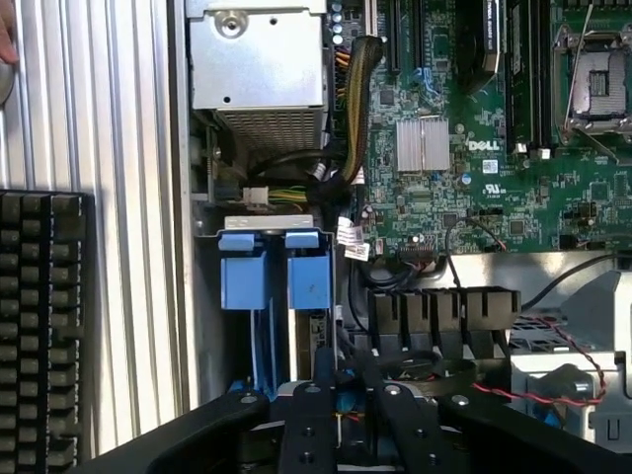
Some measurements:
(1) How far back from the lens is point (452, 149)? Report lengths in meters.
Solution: roughly 0.332 m
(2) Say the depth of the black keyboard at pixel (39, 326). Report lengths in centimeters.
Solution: roughly 32.7 cm
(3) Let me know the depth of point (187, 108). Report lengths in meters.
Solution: roughly 0.182 m
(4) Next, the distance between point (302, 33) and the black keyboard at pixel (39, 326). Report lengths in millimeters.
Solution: roughly 319 mm
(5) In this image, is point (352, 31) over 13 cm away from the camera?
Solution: yes
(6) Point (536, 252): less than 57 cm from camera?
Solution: yes
